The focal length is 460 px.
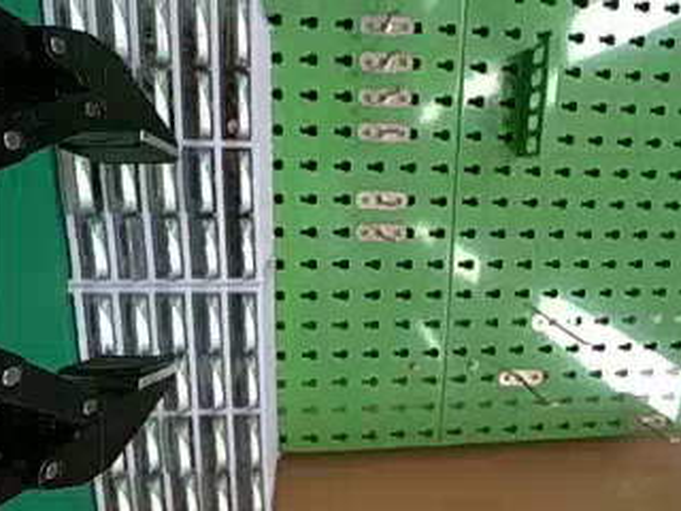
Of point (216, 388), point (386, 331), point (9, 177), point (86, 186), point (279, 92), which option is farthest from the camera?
point (386, 331)

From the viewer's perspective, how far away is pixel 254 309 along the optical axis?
2.038 ft

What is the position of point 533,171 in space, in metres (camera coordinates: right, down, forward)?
(0.334, -0.146, 0.774)

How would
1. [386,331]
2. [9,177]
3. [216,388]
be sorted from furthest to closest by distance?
[386,331] → [216,388] → [9,177]

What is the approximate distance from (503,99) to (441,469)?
26.18 inches

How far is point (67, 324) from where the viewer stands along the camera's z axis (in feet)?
1.993

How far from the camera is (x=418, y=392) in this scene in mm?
845

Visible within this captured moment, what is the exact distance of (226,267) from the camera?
611 millimetres

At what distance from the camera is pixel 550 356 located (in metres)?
0.841

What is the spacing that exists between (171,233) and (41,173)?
0.154 meters

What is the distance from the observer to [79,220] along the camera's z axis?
594mm

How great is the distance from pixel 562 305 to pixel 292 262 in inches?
19.69

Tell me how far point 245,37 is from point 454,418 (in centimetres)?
72.4

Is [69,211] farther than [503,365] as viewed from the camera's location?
No

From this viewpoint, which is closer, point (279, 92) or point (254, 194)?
point (254, 194)

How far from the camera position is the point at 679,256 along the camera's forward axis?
0.810 meters

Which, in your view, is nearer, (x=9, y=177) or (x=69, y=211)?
(x=9, y=177)

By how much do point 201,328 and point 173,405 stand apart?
11.7 cm

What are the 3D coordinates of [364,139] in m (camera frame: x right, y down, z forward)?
(0.041, -0.189, 0.752)

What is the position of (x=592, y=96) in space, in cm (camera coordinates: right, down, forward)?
(42.8, -27.0, 74.9)

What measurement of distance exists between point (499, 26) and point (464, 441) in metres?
0.743

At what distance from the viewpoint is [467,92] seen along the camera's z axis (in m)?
0.742

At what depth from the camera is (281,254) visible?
30.96 inches
